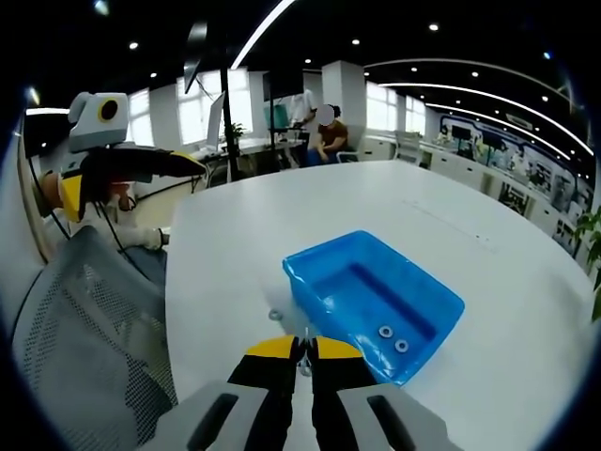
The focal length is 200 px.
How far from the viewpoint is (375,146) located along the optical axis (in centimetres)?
292.6

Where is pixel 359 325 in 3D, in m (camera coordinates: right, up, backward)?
(0.059, -0.090, -0.190)

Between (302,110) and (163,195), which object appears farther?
(163,195)

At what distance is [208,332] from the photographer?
0.187m

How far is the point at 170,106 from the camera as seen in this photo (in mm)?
2625

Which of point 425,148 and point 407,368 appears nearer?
point 407,368

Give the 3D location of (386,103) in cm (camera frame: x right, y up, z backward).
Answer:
(235.0, 385.5, -425.6)

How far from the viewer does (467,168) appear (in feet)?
5.383

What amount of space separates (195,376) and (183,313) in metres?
0.090

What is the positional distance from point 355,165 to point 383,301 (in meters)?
0.766

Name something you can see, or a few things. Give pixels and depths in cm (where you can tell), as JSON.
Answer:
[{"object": "container", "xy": [375, 292], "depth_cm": 22.7}, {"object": "mesh chair", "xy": [84, 319]}]

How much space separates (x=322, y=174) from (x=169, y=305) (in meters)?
0.643

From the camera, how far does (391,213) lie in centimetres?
41.9

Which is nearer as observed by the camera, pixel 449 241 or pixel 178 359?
pixel 178 359

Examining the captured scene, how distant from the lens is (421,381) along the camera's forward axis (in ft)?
0.421

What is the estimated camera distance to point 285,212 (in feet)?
1.406

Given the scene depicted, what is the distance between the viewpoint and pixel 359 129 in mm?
1948

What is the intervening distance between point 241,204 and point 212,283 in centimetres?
27.9
